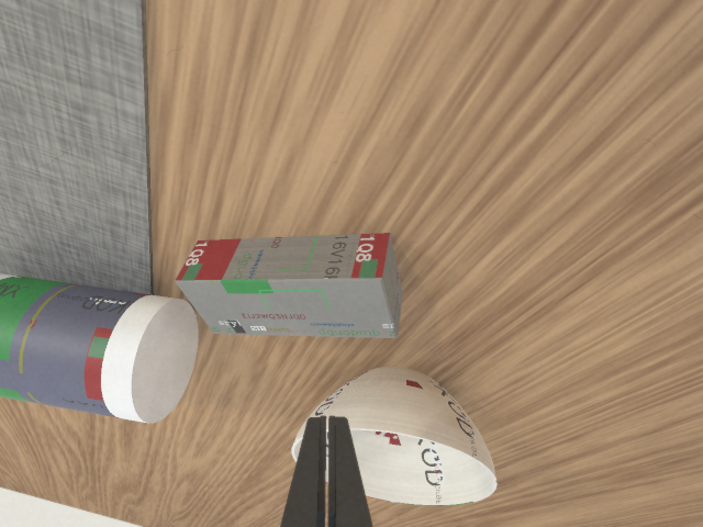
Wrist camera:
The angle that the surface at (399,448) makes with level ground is 55 deg.
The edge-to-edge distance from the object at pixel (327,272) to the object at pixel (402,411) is 44 mm.
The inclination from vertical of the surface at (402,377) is 41 deg.
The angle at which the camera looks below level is 41 deg.
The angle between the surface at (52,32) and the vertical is 90 deg.
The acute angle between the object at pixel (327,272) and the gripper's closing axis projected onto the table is 15 deg.
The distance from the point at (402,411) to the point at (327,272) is 87 mm.
